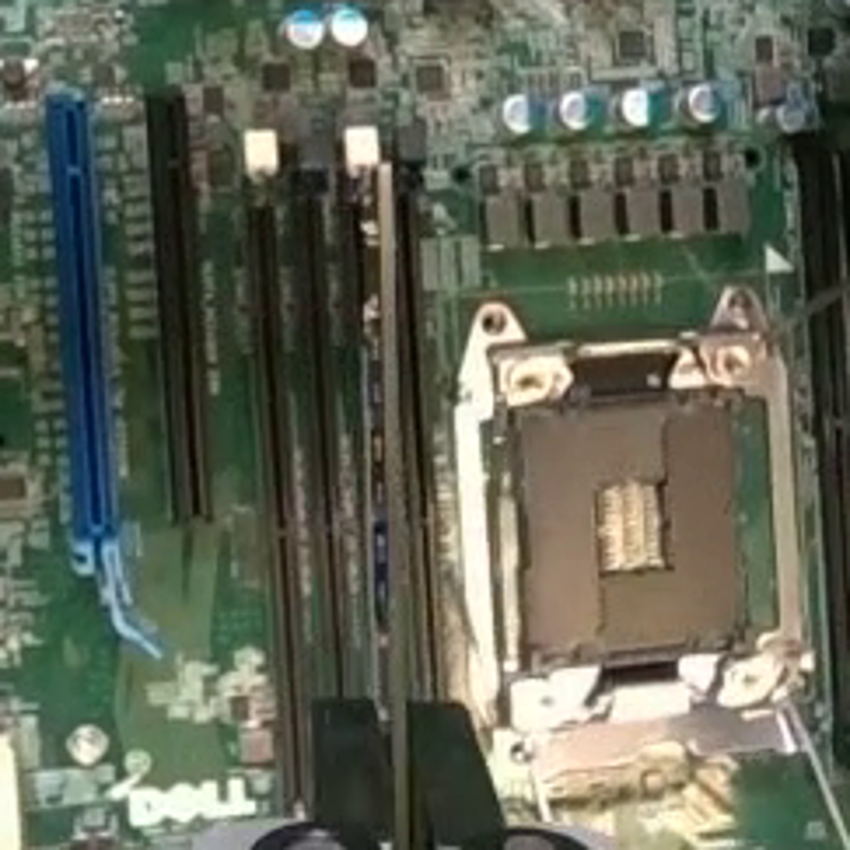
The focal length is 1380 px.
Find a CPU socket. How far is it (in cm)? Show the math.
Pixel: (634, 526)
Edges: (451, 506), (793, 489)
Span in the image = √((793 - 451)² + (506 - 489)²) = 342 px
True span ≈ 7.8 cm
Distance = focal length · true span / span in the image = 1380 · 7.8 / 342 = 31.5 cm
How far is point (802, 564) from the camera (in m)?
0.31
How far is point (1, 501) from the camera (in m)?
0.29
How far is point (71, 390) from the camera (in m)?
0.28
